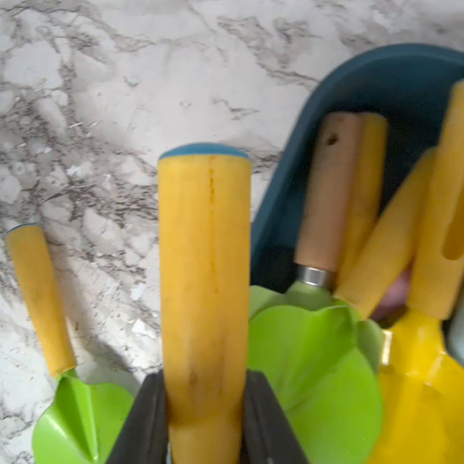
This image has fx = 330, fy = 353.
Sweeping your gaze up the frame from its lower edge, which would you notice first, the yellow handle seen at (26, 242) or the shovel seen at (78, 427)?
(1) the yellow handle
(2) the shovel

2

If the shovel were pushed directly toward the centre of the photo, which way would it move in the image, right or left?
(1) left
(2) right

2

